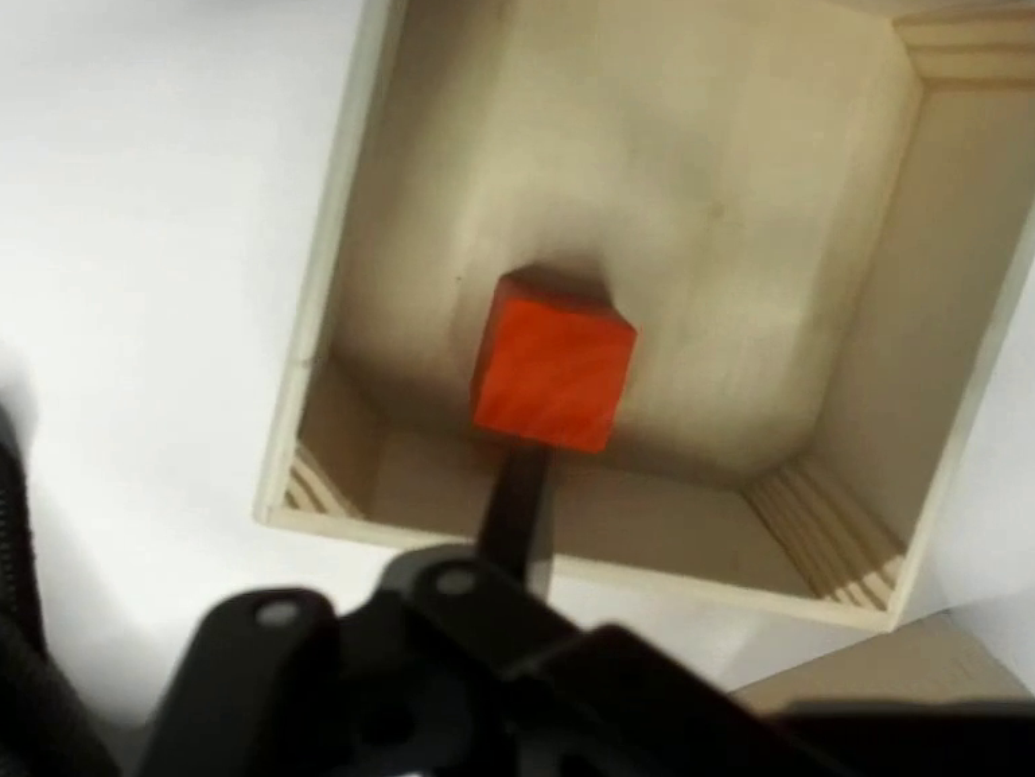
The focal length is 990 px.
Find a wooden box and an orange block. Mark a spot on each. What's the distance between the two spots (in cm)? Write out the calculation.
Wooden box: pixel (718, 96), depth ~ 23.3 cm
Orange block: pixel (556, 342), depth ~ 20.9 cm
Gap across the image ~ 6.9 cm
Depth gap = 23.3 - 20.9 = 2.4 cm
Distance = sqrt(gap across the image**2 + depth gap**2) = sqrt(6.9**2 + 2.4**2) = 7.3 cm
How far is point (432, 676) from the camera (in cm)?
11.2
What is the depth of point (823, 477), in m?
0.245
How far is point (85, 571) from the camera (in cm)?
23.7
